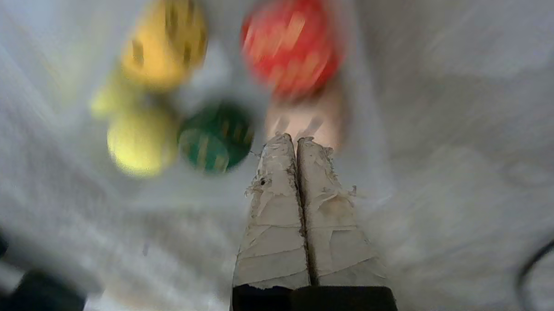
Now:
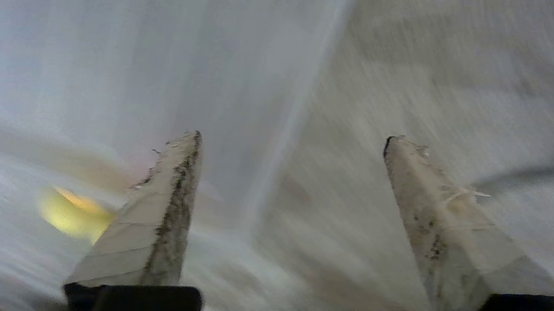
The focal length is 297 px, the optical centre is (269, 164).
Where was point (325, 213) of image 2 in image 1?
[456, 177]
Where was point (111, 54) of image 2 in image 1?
out of view
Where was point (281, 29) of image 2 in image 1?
out of view
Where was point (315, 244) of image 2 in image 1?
[405, 212]
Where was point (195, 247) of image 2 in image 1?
[237, 177]
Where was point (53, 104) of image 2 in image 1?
out of view
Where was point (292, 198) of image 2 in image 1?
[431, 145]
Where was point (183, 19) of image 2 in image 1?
out of view
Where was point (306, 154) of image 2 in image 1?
[510, 88]
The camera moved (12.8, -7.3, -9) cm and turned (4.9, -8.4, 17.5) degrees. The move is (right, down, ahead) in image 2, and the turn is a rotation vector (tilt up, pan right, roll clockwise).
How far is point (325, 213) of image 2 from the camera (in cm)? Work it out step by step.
In image 1: (456, 177)
Lens distortion: small
Without the rotation = (456, 177) rotated by (-4.9, 8.4, -17.5) degrees = (521, 135)
Disparity in x = 521 - 325 = 196 px
Pixels from centre = 521 - 269 = 252 px
Depth = (focal length * move right - pixels from centre * move ahead) / disparity = (297 * 12.8 - 252 * (-9)) / 196 = (3801.6 - (-2268)) / 196 = 6069.6 / 196 = 31.0 cm
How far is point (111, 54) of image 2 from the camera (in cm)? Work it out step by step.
In image 1: out of view, so can't triangulate
Estimated depth ~ 23.9 cm
